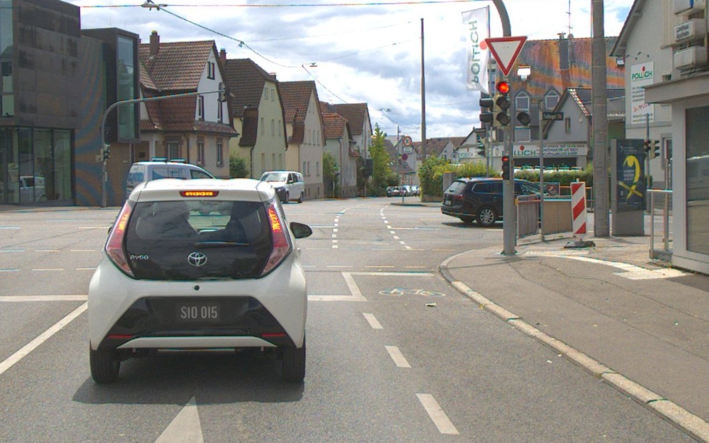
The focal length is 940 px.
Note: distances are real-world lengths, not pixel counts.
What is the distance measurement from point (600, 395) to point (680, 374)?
0.84 m

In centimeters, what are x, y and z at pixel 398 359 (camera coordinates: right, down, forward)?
(37, 111, 800)

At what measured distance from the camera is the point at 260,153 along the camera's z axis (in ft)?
255

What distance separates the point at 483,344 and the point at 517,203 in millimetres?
12454

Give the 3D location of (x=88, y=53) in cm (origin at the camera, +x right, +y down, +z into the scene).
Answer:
(-1452, -872, 5017)

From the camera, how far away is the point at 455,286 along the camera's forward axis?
1371cm

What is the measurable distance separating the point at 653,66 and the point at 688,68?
39098mm

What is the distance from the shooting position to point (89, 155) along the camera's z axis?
50096 millimetres

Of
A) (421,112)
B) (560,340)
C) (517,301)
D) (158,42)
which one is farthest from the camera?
(158,42)

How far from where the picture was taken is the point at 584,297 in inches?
460

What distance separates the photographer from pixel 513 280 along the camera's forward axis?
44.3 feet

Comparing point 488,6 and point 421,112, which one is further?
point 421,112

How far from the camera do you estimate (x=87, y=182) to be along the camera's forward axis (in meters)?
50.0

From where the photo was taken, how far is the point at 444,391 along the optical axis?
682 cm

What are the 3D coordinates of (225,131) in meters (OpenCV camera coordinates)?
(-9.46, -6.29, 68.42)

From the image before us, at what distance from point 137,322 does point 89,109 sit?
45859 mm

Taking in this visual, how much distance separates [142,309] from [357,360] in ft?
6.88

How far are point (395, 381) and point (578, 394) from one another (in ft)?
4.39

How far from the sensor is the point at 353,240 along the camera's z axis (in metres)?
23.5

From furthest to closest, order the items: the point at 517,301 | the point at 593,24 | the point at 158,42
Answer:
the point at 158,42 > the point at 593,24 > the point at 517,301

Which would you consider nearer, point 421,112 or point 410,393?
point 410,393

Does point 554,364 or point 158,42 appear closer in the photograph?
point 554,364

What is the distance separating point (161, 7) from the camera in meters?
32.1
